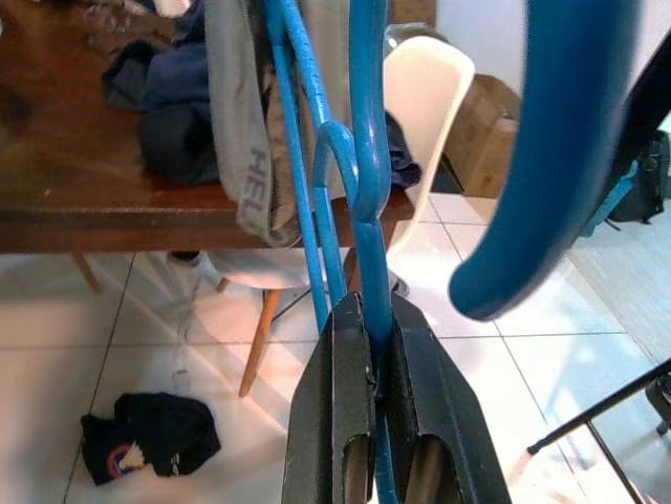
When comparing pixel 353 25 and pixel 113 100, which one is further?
pixel 113 100

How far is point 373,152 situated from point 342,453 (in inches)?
2.02

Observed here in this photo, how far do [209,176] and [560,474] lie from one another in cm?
102.9

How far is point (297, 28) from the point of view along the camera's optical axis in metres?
0.159

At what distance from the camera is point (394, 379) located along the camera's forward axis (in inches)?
3.12

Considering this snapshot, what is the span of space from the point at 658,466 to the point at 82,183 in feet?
4.404

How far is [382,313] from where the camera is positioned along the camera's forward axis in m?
0.085

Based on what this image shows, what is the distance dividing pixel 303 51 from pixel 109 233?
355mm

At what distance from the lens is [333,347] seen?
0.264ft

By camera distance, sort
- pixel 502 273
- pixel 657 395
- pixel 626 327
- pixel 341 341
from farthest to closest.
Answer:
pixel 626 327 > pixel 657 395 > pixel 341 341 > pixel 502 273

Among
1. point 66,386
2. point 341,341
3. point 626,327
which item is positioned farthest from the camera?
point 626,327

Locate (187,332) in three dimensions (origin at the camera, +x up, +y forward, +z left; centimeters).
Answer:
(-21.1, 106.7, 35.1)

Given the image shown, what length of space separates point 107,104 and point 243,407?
687 mm

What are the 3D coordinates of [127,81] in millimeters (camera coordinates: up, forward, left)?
(216, 556, 260)

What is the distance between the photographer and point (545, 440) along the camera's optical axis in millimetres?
957

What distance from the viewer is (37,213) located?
398 mm

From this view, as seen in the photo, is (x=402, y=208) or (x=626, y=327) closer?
(x=402, y=208)

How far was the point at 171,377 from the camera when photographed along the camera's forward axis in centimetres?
97.9

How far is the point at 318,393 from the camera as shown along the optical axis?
0.074 m

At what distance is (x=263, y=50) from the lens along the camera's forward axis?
0.709 ft

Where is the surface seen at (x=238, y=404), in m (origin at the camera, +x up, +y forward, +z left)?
(-0.355, 0.966, 0.202)

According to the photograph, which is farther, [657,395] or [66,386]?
[66,386]

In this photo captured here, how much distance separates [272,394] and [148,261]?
517mm
